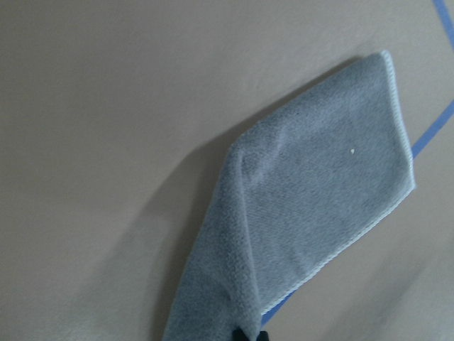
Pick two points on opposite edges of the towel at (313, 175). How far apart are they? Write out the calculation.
Physical size ≈ 22.4 cm
Edge pixels: (171, 309), (397, 97)
Apparent size = √((397 - 171)² + (309 - 97)²) = 310 px
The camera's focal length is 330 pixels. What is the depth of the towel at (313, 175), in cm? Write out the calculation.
Distance = focal length · physical size / apparent size = 330 · 22.4 / 310 = 23.8 cm
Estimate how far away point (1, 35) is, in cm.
16.2
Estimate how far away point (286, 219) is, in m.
0.23
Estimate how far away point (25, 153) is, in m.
0.17
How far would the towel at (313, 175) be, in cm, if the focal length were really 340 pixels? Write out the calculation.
Distance = focal length · physical size / apparent size = 340 · 22.4 / 310 = 24.6 cm
